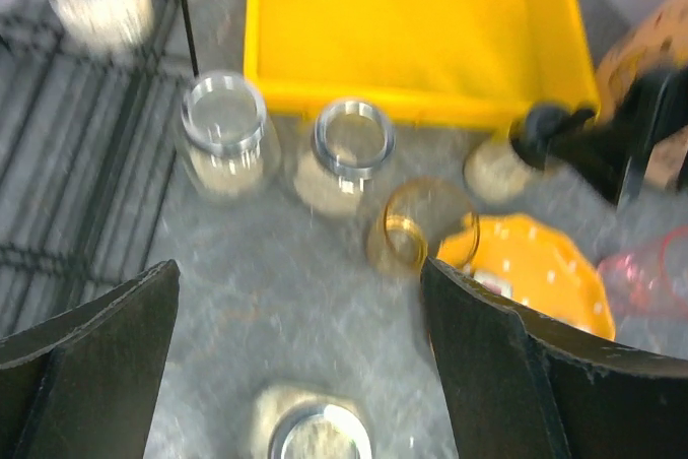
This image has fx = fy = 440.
From the camera's view, relative to the yellow tray at column 453, row 45, the jar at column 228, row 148 is on the left.
toward the yellow tray at column 453, row 45, the camera-relative depth direction for the jar: farther
